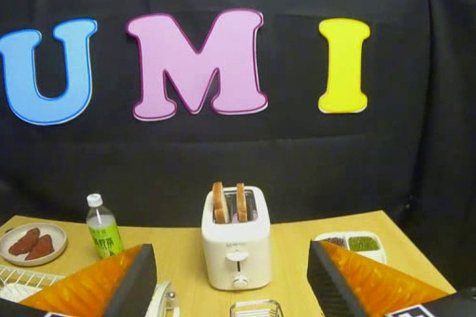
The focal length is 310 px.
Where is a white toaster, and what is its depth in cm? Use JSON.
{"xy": [237, 239], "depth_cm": 49.2}
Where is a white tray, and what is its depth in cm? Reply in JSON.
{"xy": [353, 242], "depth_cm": 62.8}
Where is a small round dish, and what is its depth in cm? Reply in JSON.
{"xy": [32, 243], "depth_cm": 63.9}
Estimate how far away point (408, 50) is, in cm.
83.4
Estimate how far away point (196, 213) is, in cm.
88.2
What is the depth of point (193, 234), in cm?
77.0
